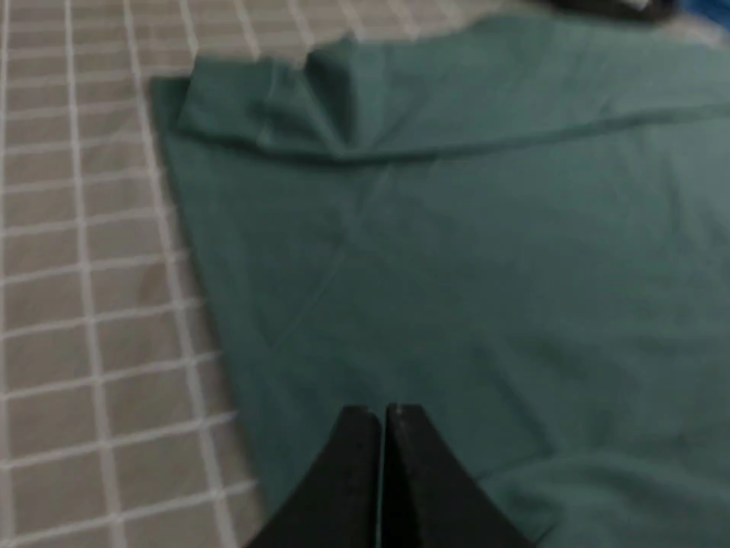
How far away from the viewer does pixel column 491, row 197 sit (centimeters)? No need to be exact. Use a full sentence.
Seen from the camera, pixel column 491, row 197 lies at a depth of 45 centimeters.
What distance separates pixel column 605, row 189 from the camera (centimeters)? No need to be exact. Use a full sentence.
In this image, the depth of pixel column 605, row 189 is roughly 45 centimeters.
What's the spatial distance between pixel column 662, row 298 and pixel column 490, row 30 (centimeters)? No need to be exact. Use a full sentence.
Pixel column 490, row 30 lies at a distance from pixel column 662, row 298 of about 26 centimeters.
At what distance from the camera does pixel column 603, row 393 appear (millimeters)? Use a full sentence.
The distance between the lens and pixel column 603, row 393 is 364 millimeters.
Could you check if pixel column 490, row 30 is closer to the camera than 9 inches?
Nope
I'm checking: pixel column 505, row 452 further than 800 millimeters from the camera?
Nope
